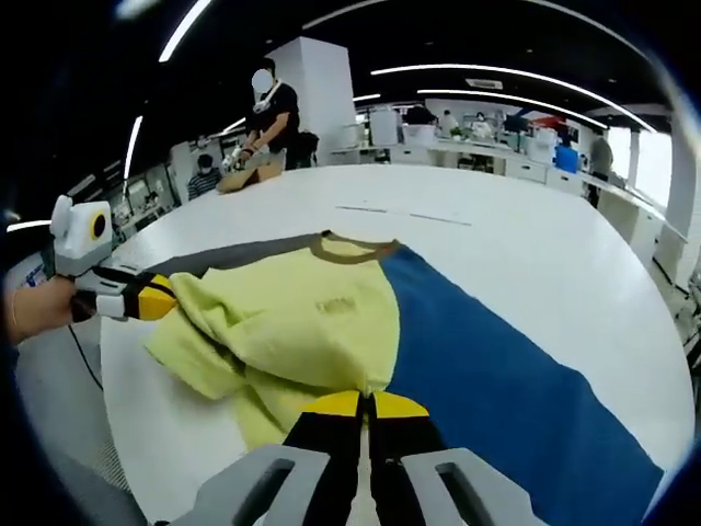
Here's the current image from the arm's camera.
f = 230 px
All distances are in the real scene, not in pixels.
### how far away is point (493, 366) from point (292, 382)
approximately 15.1 centimetres

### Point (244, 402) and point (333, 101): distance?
approximately 345.5 centimetres

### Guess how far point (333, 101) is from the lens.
approximately 245.2 centimetres

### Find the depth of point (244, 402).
approximately 14.0 centimetres

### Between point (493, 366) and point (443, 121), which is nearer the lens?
point (493, 366)

